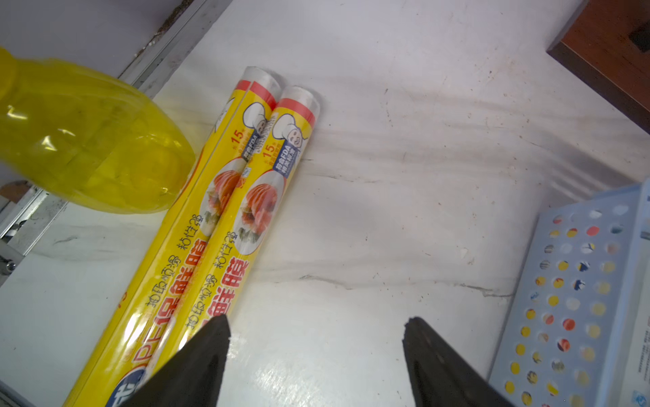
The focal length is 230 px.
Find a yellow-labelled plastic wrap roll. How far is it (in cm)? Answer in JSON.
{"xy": [129, 341], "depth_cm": 16.4}
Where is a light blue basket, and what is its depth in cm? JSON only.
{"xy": [590, 246], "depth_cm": 17.5}
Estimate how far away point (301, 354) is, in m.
0.201
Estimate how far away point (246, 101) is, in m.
0.203
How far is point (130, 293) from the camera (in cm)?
17.2
